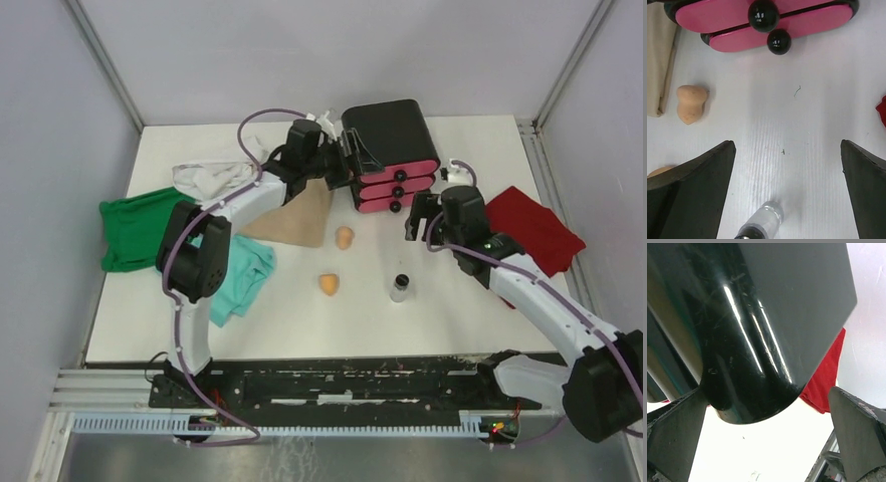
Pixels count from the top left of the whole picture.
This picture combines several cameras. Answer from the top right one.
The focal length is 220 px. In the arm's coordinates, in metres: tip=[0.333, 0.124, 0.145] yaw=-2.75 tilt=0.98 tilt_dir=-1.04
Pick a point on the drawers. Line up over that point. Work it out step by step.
Drawers: pixel (763, 20)
Going straight down, the gripper lands at: (808, 140)
Gap right in the picture ≈ -0.029 m
Gap up in the picture ≈ 0.113 m
Picture right, in the arm's axes = (cos(yaw), sin(yaw)) = (cos(-2.75), sin(-2.75)) = (-0.924, -0.382)
Picture up, in the arm's axes = (-sin(yaw), cos(yaw)) = (0.382, -0.924)
Move = gap right * picture right + gap up * picture up = -0.029 * (-0.924, -0.382) + 0.113 * (0.382, -0.924) = (0.070, -0.093) m
New position = tip + move = (0.333, 0.124) + (0.070, -0.093) = (0.403, 0.031) m
Distance to move = sqrt(0.070^2 + (-0.093)^2) = 0.116 m
Lined up to begin with (within 0.02 m)? 0.116 >= 0.02, so no
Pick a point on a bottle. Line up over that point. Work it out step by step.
Bottle: pixel (759, 224)
Going straight down, the gripper lands at: (808, 140)
Gap right in the picture ≈ -0.044 m
Gap up in the picture ≈ -0.087 m
Picture right, in the arm's axes = (cos(yaw), sin(yaw)) = (cos(-2.75), sin(-2.75)) = (-0.924, -0.382)
Picture up, in the arm's axes = (-sin(yaw), cos(yaw)) = (0.382, -0.924)
Move = gap right * picture right + gap up * picture up = -0.044 * (-0.924, -0.382) + (-0.087) * (0.382, -0.924) = (0.007, 0.097) m
New position = tip + move = (0.333, 0.124) + (0.007, 0.097) = (0.340, 0.221) m
Distance to move = sqrt(0.007^2 + 0.097^2) = 0.097 m
Lined up to begin with (within 0.02 m)? 0.097 >= 0.02, so no
